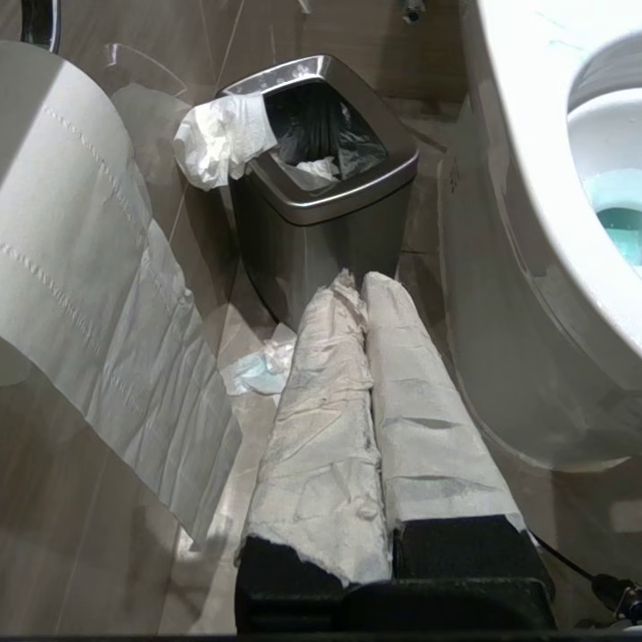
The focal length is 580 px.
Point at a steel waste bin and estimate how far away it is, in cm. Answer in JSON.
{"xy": [324, 214], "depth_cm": 60.0}
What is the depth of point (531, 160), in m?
0.461
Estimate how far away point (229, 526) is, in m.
0.713
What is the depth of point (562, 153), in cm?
46.5
